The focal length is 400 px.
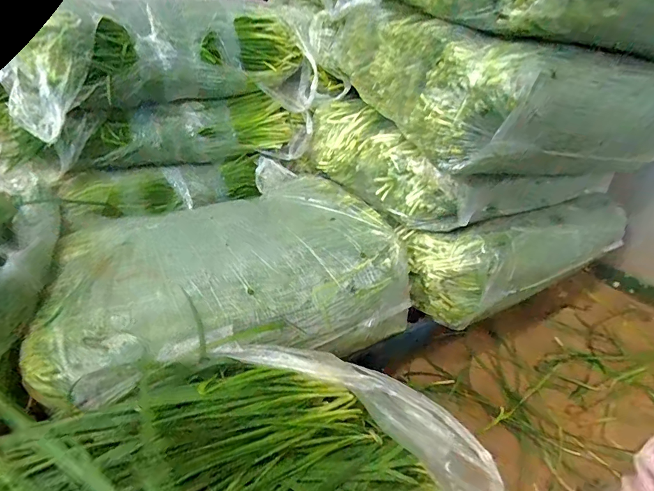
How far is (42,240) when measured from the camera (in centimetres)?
63.4

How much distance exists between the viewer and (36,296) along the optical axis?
58.5 centimetres

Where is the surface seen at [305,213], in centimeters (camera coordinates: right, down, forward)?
(-4.2, -6.4, 78.7)

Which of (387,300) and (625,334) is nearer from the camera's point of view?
(387,300)

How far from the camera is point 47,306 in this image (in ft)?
1.92

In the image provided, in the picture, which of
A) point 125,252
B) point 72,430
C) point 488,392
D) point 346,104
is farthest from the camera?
point 346,104

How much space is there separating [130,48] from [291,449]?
0.82 m

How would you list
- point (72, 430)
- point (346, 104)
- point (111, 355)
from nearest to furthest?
point (72, 430) → point (111, 355) → point (346, 104)

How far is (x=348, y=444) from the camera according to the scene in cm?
53.7

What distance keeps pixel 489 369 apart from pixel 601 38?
0.65 m

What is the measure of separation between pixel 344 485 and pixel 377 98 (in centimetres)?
66.9

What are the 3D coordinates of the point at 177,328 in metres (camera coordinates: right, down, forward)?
(-0.209, 0.116, 0.555)

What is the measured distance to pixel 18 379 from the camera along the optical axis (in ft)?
1.75

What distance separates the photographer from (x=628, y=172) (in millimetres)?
887

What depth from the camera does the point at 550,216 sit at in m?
0.81

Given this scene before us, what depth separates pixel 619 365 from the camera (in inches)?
34.81

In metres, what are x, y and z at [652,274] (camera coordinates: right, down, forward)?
(0.840, 0.075, 1.027)

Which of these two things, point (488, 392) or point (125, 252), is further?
point (488, 392)

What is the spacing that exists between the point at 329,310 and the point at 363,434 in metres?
0.18

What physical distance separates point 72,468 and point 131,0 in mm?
906

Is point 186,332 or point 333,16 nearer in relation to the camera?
point 186,332

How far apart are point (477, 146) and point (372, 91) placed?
27.2cm

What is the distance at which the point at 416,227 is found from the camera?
2.599 ft
